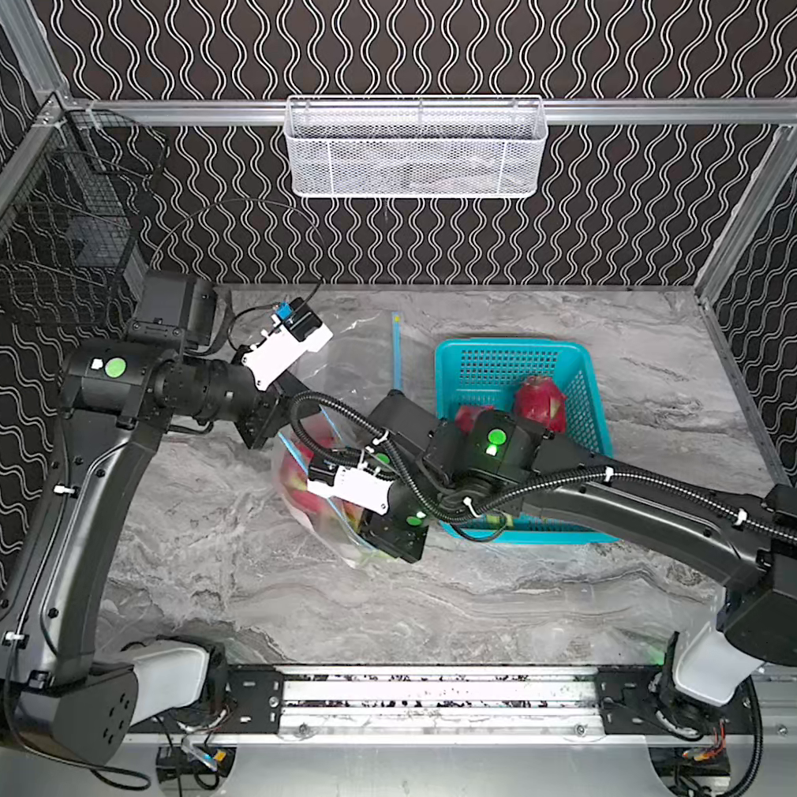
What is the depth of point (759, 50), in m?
0.894
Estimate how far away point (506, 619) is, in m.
0.830
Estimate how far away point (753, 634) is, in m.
0.446
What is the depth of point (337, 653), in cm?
79.9
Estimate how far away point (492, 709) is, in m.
0.769
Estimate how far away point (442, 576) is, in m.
0.863
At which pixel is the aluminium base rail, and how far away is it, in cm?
(368, 705), 77.1 cm
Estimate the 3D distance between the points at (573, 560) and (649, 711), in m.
0.203
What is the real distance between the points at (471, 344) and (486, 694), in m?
0.518
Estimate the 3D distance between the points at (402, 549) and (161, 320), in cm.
32.7
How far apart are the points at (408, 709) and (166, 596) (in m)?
0.372
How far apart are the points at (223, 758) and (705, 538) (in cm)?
64.9
